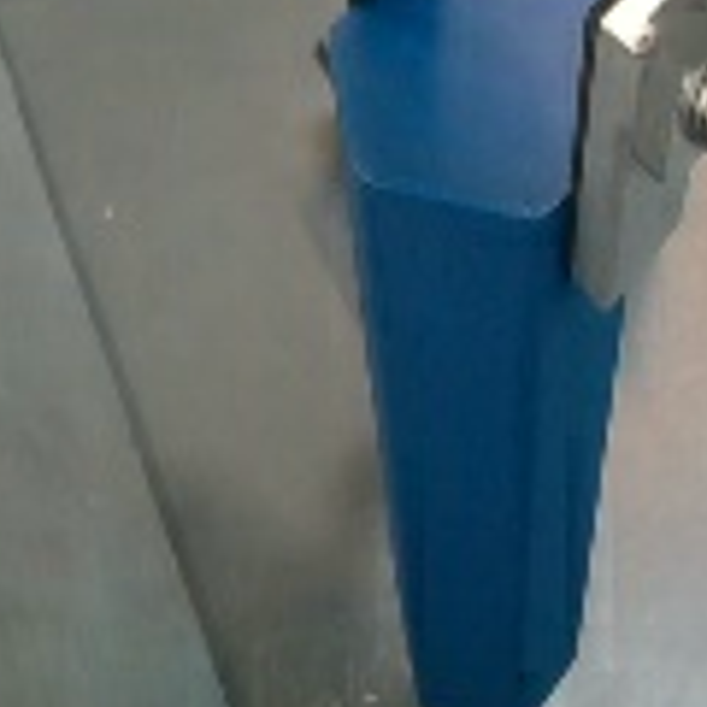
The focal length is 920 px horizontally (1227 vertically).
Q: What's the depth to the spot at pixel (668, 403)?
A: 13.5 inches, roughly.
Q: the depth at the spot at pixel (114, 244)?
A: About 16.0 inches.
Q: What is the depth value of the spot at pixel (515, 391)?
A: The depth is 5.9 inches.
Q: So how far is the spot at pixel (668, 403) from the spot at pixel (268, 61)?
A: About 9.1 inches.
Q: Distance to the spot at pixel (268, 61) exceeds distance to the spot at pixel (97, 627) by how much?
A: Just about 6.6 inches.
Q: depth from camera for the spot at pixel (26, 126)
A: Somewhere near 17.5 inches.
